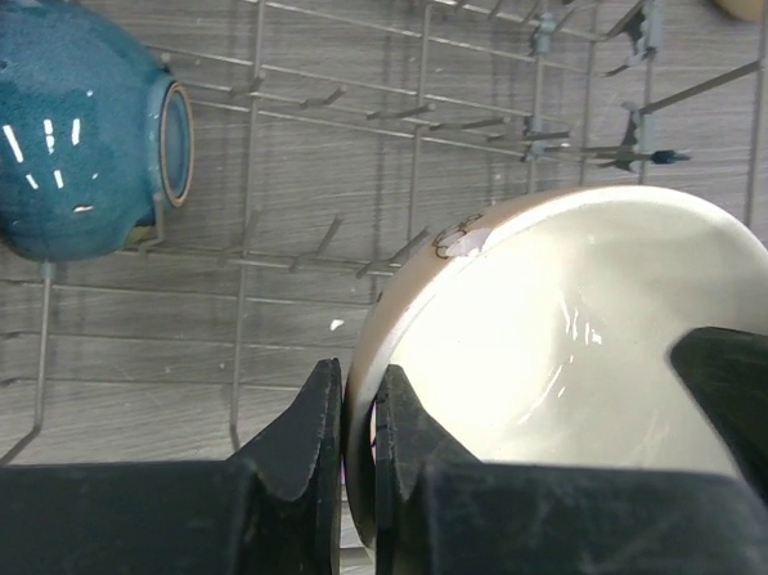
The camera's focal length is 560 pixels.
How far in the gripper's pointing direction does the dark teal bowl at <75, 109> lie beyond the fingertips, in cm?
12.5
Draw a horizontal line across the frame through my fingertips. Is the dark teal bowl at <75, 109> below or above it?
above
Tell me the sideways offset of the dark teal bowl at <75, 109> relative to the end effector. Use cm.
left 11.6
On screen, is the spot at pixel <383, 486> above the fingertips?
no
